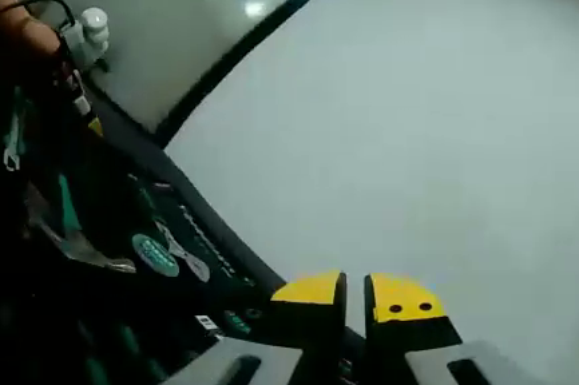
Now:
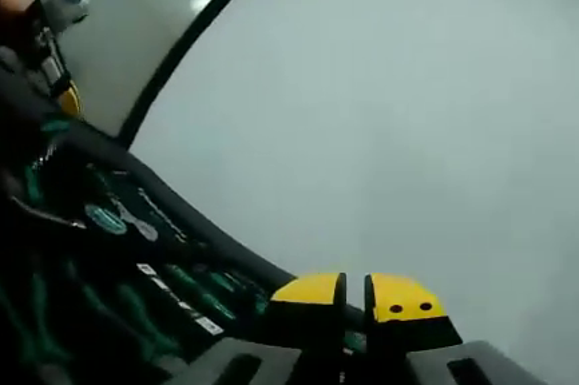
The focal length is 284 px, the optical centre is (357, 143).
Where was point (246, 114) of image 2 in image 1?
[299, 138]
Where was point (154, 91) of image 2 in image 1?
[200, 94]
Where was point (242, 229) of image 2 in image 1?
[279, 257]
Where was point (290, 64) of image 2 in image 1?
[351, 94]
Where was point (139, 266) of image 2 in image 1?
[199, 319]
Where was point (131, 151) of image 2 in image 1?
[167, 153]
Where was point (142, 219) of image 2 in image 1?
[191, 252]
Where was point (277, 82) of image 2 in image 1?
[335, 110]
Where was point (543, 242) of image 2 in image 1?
[574, 305]
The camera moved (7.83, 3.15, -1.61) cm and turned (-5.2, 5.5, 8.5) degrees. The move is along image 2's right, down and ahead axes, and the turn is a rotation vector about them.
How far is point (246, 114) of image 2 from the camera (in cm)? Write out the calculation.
Match in image 1: (299, 138)
Lens distortion: too large to triangulate
Depth by eye ≈ 76.6 cm
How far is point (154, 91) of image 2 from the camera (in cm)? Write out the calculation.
Match in image 1: (200, 94)
Lens distortion: too large to triangulate
Depth by eye ≈ 85.6 cm
